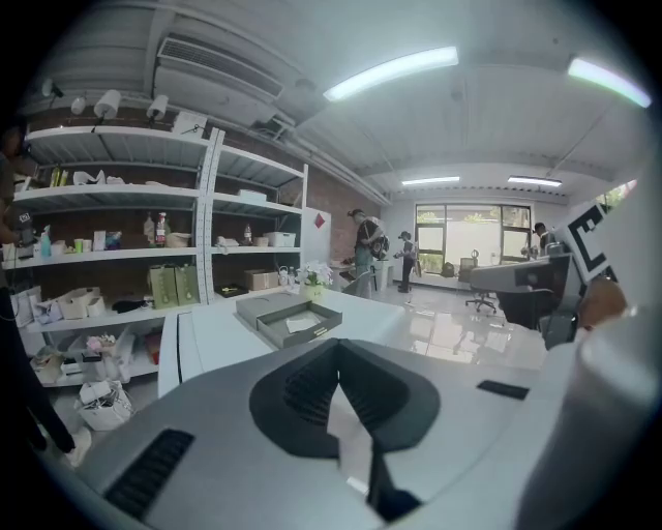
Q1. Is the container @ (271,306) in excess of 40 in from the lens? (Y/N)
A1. N

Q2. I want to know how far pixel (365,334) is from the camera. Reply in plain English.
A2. 17.7 in from the camera.

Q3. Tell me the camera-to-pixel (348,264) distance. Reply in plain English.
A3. Close to 116.4 in.

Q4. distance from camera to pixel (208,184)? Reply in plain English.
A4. 36.0 in, roughly.

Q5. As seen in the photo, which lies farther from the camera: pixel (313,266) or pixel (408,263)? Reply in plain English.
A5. Pixel (408,263) is the more distant one.

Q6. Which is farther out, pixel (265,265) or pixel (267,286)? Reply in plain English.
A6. Pixel (265,265) is farther.

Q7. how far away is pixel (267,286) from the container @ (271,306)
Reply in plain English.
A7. Approximately 41.9 in.

